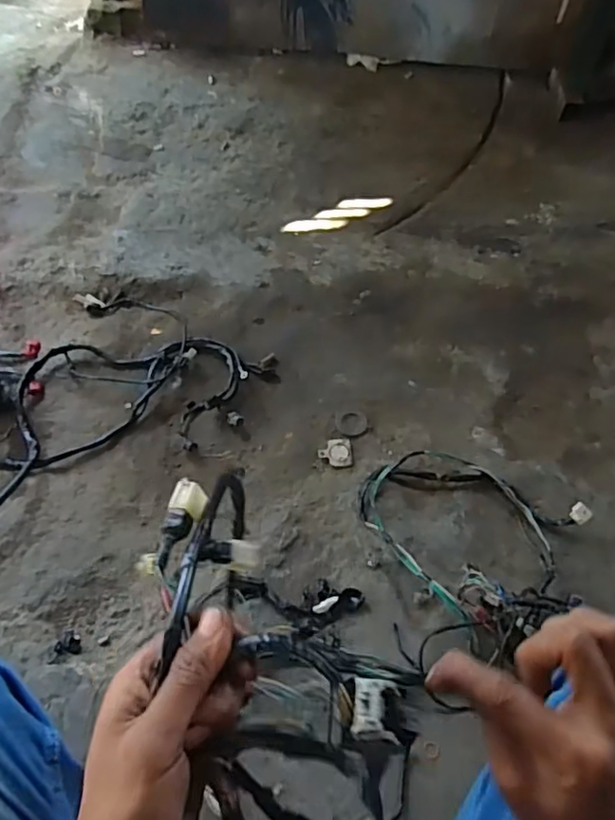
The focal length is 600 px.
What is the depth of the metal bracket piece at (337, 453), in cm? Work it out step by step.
Opposite edges: (317, 453), (353, 453)
Actual size ≈ 5.8 cm
Size in the image = 353 - 317 = 36 px
Depth = focal length × actual size / size in the image = 600 × 5.8 / 36 = 96.7 cm
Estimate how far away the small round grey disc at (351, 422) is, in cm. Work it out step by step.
Opposite edges: (335, 424), (368, 424)
Actual size ≈ 5.7 cm
Size in the image = 368 - 335 = 33 px
Depth = focal length × actual size / size in the image = 600 × 5.7 / 33 = 103.6 cm
